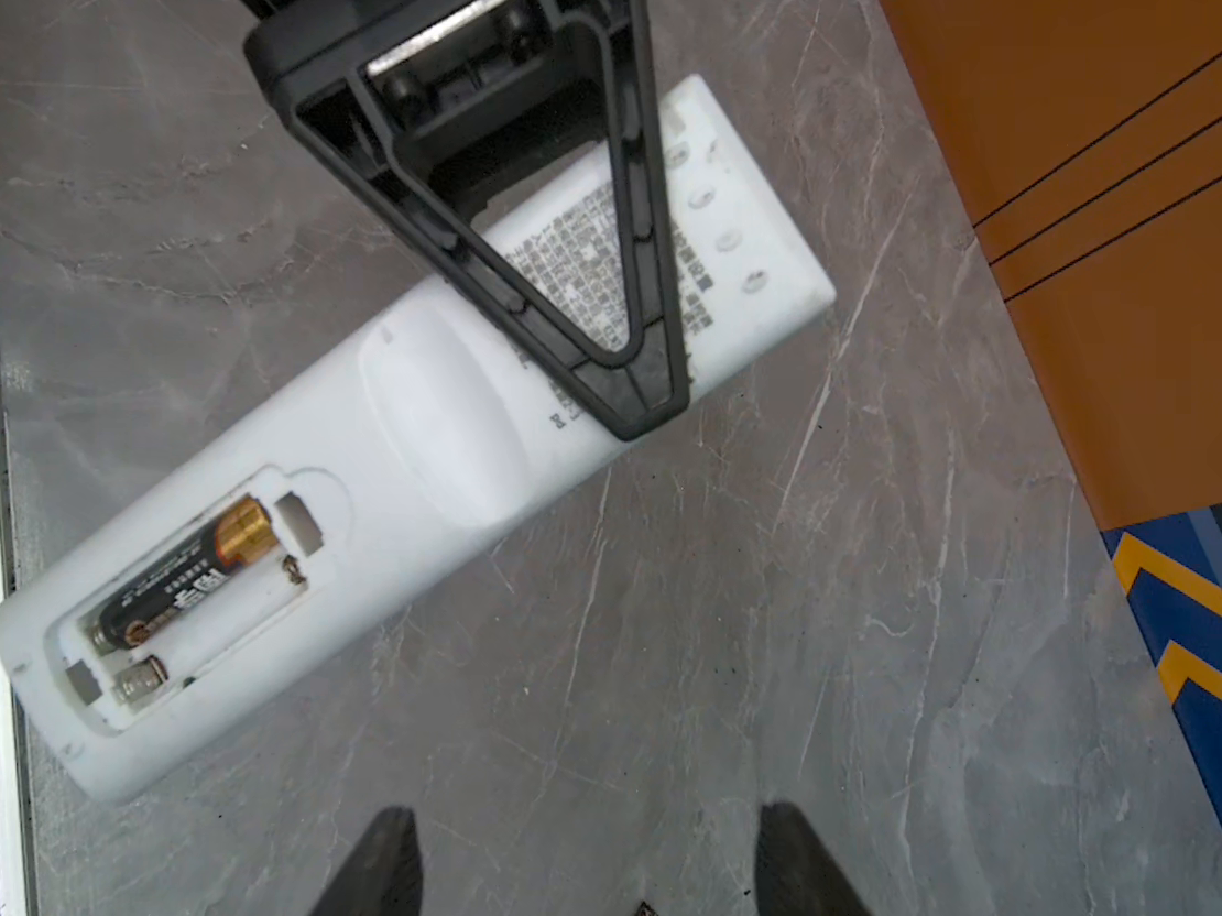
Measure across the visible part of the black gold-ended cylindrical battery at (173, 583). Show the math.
Real span ≈ 4.4 cm
Opposite edges: (96, 638), (267, 517)
Span in pixels = √((267 − 96)² + (638 − 517)²) = 209 px
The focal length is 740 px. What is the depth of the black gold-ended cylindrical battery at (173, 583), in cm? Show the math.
Depth = focal length × real span / span in pixels = 740 × 4.4 / 209 = 15.6 cm
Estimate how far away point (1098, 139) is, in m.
0.596
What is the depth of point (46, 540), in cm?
31.2
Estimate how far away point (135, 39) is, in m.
0.400
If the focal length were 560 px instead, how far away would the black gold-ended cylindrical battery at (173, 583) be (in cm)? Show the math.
Depth = focal length × real span / span in pixels = 560 × 4.4 / 209 = 11.8 cm
